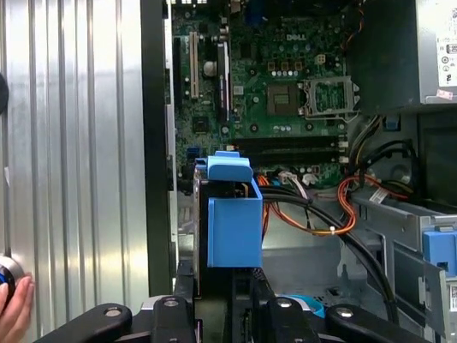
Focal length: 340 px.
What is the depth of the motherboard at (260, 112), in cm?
45.9
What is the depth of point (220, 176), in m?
0.125
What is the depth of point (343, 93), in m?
0.452
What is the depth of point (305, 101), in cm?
45.3
